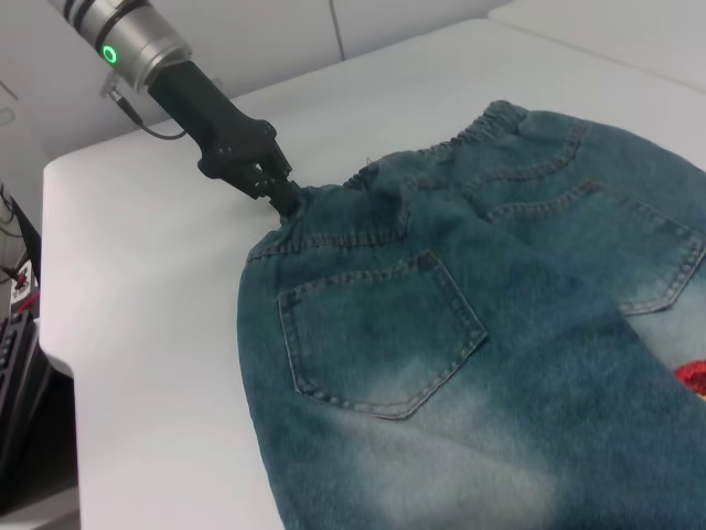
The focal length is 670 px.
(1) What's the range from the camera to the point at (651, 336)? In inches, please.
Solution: 14 in
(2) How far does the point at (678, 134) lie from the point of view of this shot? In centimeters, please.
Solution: 52 cm
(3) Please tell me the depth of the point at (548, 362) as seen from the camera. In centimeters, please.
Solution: 35 cm
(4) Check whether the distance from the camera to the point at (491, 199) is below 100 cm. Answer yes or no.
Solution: yes
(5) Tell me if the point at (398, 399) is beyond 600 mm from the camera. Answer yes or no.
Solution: no
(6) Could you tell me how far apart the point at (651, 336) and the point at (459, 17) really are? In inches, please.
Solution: 26 in
